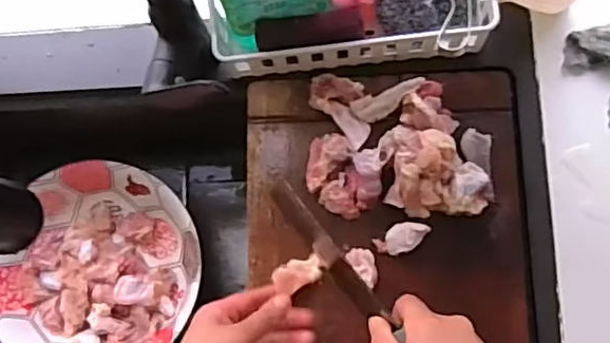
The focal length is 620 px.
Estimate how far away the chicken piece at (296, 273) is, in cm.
58.5
